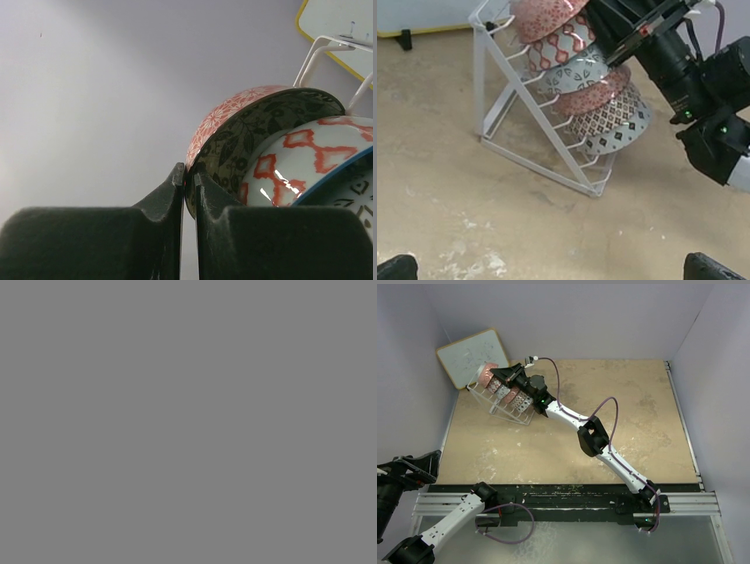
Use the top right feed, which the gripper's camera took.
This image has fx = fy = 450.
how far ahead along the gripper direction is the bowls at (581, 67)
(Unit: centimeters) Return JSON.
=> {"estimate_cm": 39.3}
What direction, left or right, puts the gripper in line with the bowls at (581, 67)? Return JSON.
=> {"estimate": "right"}
